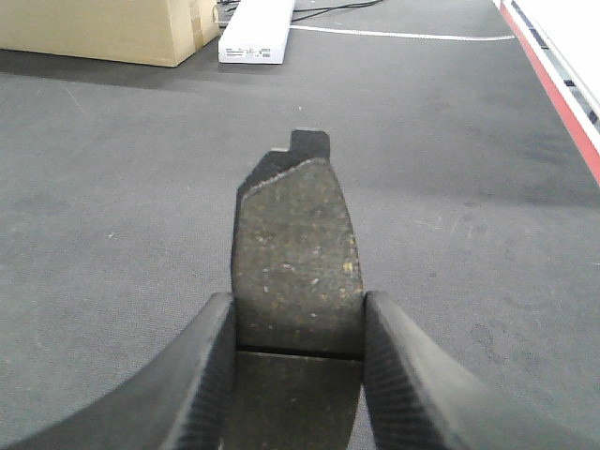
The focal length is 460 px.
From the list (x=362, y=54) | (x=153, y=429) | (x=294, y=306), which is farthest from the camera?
(x=362, y=54)

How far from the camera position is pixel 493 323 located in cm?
45.1

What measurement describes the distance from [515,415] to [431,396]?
1.2 cm

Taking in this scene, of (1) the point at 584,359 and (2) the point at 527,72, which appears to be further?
(2) the point at 527,72

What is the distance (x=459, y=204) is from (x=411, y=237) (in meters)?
0.101

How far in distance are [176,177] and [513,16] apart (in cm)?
115.1

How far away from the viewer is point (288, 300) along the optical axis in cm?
11.3

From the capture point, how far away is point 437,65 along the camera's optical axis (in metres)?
1.018

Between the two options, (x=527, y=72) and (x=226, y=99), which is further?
(x=527, y=72)

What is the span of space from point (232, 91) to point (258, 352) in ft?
2.758

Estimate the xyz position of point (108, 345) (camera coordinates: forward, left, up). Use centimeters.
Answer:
(42.9, 17.5, -12.4)

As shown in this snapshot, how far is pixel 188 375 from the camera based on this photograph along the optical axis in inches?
3.09

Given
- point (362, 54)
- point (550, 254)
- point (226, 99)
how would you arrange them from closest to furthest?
point (550, 254) → point (226, 99) → point (362, 54)

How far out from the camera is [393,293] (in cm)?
48.0

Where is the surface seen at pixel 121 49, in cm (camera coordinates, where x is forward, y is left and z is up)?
(99.6, 37.9, 34.5)

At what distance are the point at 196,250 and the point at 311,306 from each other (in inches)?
17.24

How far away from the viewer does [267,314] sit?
112 millimetres

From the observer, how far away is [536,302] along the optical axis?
1.554ft

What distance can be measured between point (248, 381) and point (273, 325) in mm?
15

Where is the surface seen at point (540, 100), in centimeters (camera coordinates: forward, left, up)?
(86.8, -44.7, 20.5)

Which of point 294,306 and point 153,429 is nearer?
point 153,429

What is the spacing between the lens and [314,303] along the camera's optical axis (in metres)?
0.113

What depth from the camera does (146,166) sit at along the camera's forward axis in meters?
0.678
